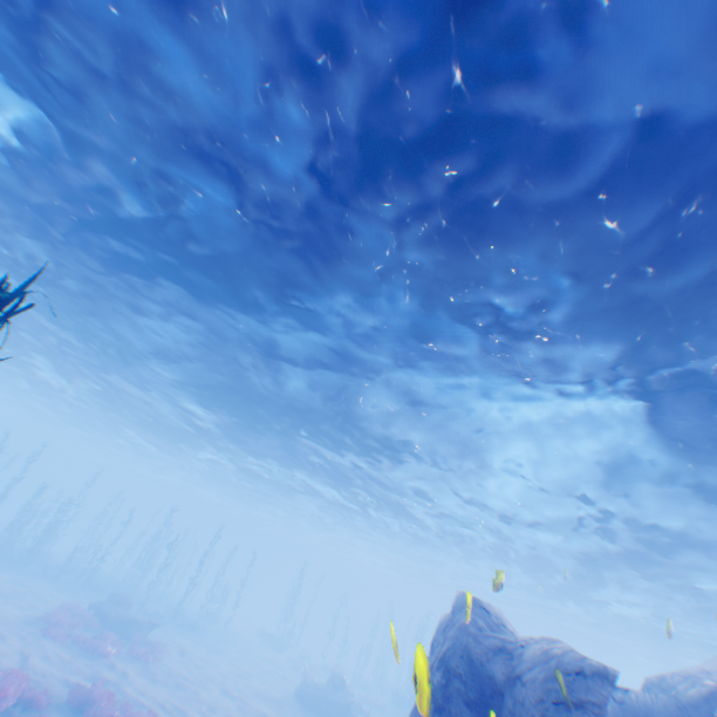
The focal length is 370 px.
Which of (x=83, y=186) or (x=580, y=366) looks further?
(x=83, y=186)

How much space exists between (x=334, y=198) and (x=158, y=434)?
33779 millimetres

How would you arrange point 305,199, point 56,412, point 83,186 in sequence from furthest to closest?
point 56,412
point 83,186
point 305,199

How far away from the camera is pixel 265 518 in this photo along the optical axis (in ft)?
197

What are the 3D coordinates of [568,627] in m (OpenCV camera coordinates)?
(26.01, 33.29, 46.52)

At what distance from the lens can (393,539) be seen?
38324mm

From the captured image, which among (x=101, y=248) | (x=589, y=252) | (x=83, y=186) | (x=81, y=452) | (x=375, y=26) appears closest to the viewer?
(x=375, y=26)

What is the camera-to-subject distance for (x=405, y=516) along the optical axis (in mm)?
28844

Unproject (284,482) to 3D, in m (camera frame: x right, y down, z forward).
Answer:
(-6.66, 11.09, 33.51)

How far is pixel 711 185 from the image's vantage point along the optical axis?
19.3ft

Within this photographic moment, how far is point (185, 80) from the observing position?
23.8 feet

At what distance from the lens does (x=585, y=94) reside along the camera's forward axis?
549cm

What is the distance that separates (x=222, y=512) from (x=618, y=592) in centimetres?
6998

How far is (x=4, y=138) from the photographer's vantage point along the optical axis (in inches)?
401

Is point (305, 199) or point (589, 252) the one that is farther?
point (305, 199)

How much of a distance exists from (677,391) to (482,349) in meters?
4.83

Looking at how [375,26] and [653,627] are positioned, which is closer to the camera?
[375,26]

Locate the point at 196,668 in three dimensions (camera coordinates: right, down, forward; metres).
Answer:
(-9.61, 18.37, 22.13)

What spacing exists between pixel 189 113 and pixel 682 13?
26.8 ft

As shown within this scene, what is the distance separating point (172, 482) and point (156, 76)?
2615 inches

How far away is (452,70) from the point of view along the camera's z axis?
19.0 ft

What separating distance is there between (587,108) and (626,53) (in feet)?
2.29

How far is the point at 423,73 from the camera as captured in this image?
5923 millimetres
